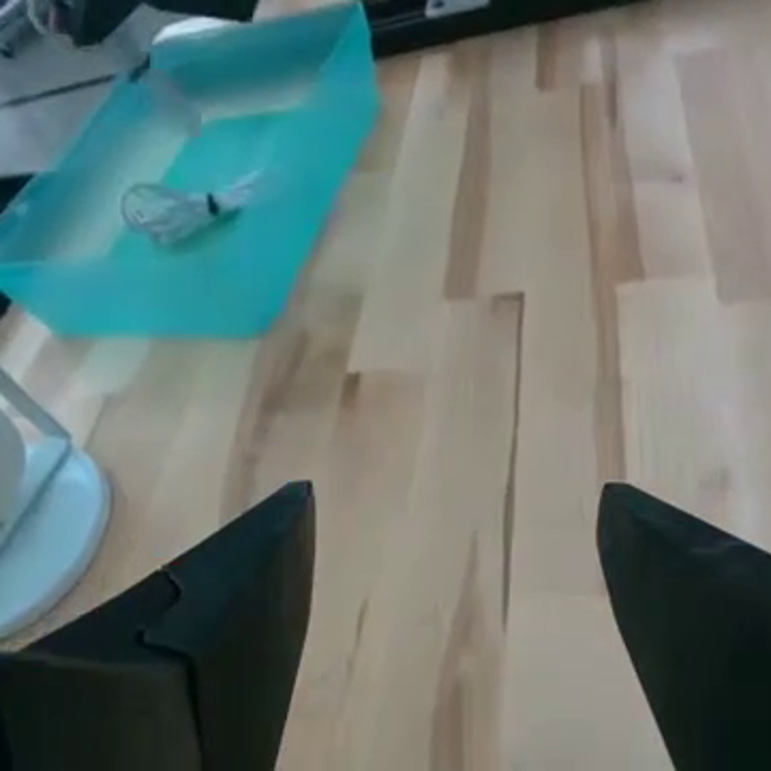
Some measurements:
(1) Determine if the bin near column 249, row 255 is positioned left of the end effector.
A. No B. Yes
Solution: B
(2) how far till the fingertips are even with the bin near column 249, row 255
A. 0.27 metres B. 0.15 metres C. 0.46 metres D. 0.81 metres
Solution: A
